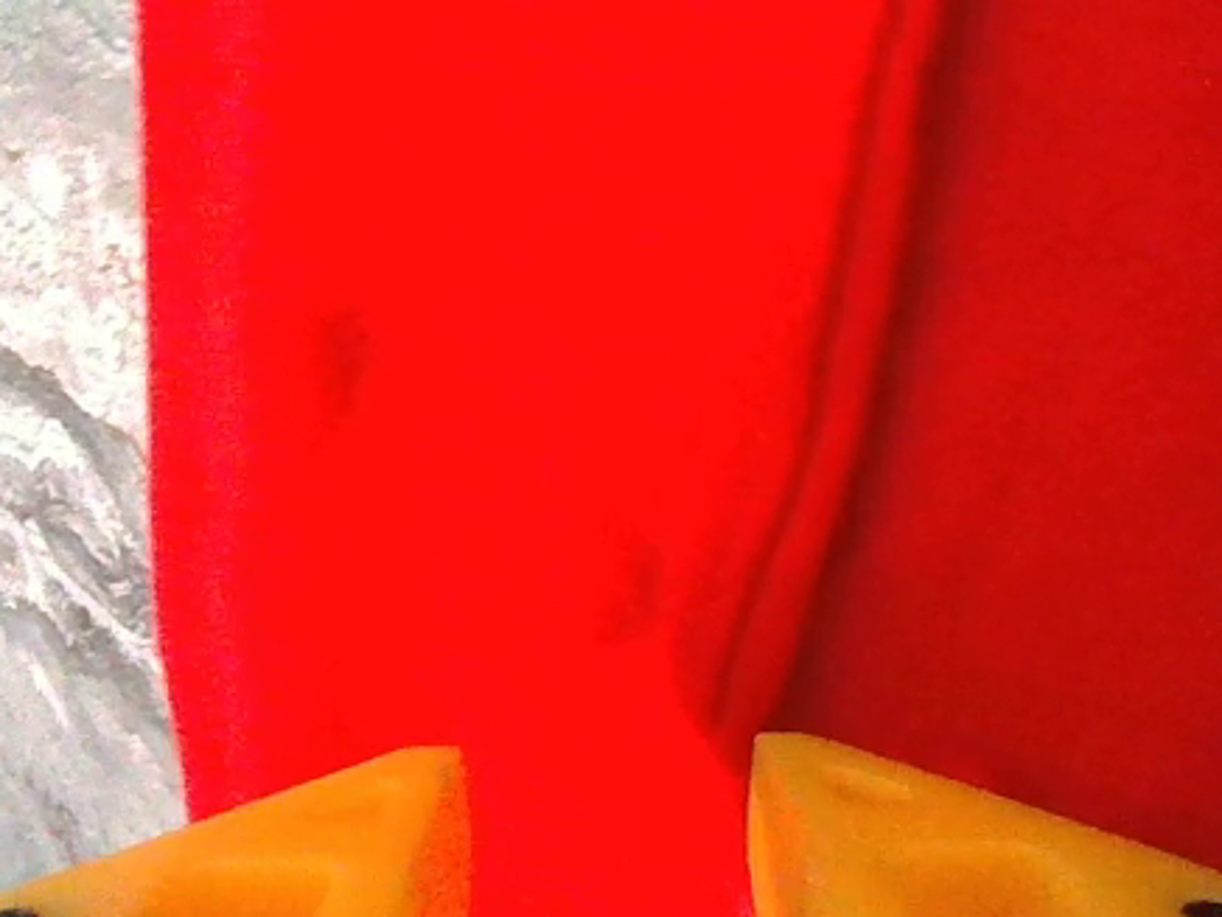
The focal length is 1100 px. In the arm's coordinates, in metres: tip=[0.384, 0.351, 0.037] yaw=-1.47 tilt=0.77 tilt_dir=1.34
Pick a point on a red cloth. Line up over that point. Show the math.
Red cloth: pixel (559, 60)
Where the gripper would land: (713, 723)
Gap right in the picture ≈ -0.016 m
Gap up in the picture ≈ 0.061 m
Picture right, in the arm's axes = (cos(yaw), sin(yaw)) = (cos(-1.47), sin(-1.47)) = (0.101, -0.995)
Picture up, in the arm's axes = (-sin(yaw), cos(yaw)) = (0.995, 0.101)
Move = gap right × picture right + gap up × picture up = -0.016 × (0.101, -0.995) + 0.061 × (0.995, 0.101) = (0.059, 0.022) m
Goal = tip + move = (0.384, 0.351) + (0.059, 0.022) = (0.443, 0.373) m
Distance to move = √(0.059² + 0.022²) = 0.063 m
Lined up already (within 0.02 m)? 0.063 ≥ 0.02, so no
